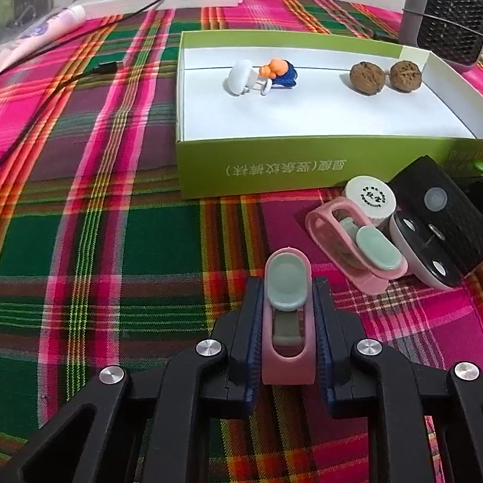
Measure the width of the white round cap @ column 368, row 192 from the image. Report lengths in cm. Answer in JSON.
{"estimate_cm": 2.6}
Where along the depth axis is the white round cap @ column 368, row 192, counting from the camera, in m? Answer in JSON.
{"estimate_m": 0.151}
